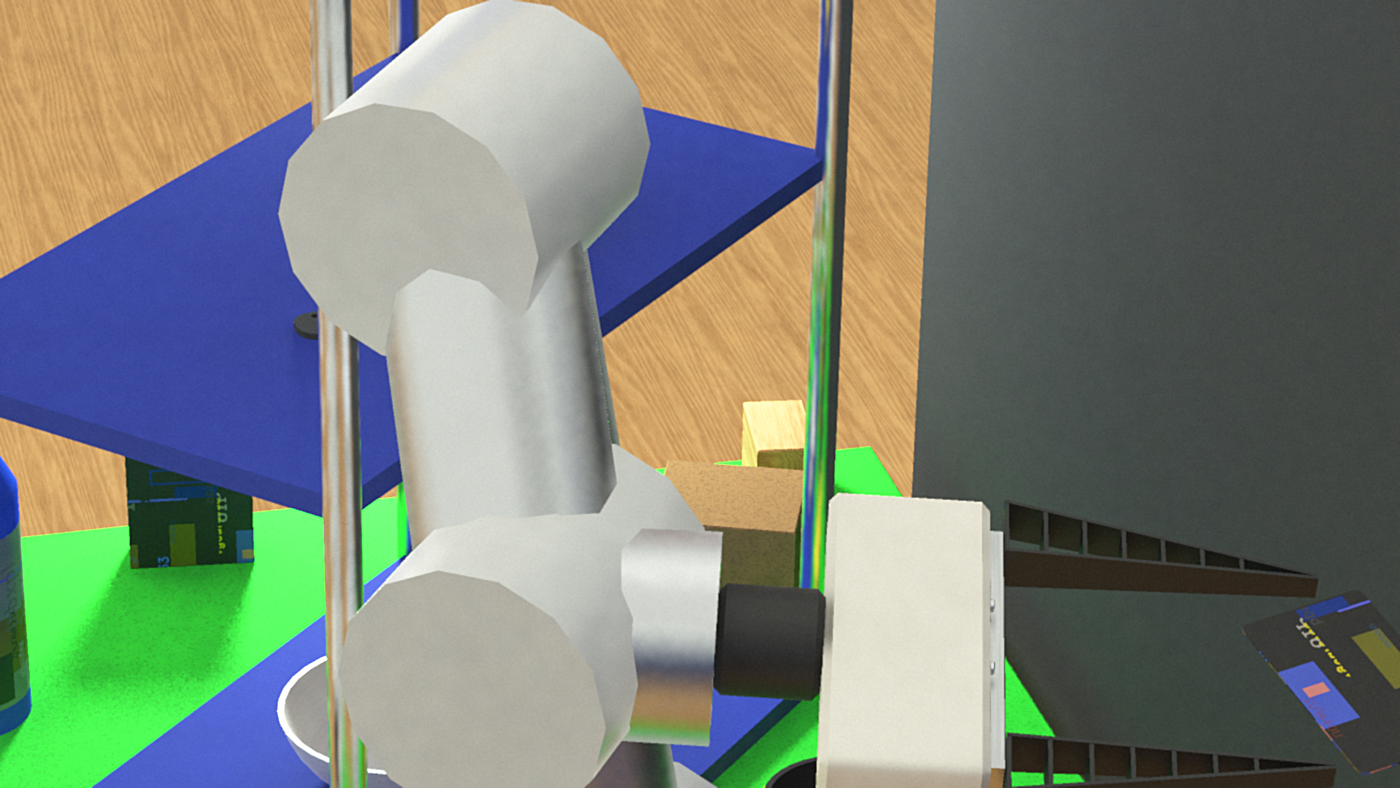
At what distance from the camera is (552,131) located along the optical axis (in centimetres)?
153.3

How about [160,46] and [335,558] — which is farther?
[160,46]

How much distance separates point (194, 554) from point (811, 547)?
0.381 meters

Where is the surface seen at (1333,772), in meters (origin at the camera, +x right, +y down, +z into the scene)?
(0.232, 0.139, 1.489)

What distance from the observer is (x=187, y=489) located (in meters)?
2.297

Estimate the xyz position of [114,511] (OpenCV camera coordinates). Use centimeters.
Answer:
(-60.3, 12.1, 418.4)

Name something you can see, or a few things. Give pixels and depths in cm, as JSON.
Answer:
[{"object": "card", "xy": [1340, 673], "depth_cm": 153.3}]

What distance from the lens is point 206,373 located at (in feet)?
6.007

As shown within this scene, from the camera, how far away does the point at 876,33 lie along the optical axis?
5.393 meters

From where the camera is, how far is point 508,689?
4.852 feet

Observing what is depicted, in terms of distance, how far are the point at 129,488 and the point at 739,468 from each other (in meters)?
0.346

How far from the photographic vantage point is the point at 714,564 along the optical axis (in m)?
1.506

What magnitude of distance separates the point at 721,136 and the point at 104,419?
42.5 cm

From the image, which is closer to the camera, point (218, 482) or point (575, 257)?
point (575, 257)

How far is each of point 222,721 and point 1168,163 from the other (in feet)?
1.903

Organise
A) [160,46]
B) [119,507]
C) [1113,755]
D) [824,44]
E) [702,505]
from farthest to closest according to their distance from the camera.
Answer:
[160,46] > [119,507] > [702,505] > [824,44] > [1113,755]

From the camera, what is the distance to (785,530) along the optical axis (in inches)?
88.90

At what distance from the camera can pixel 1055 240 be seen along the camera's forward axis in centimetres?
219.2
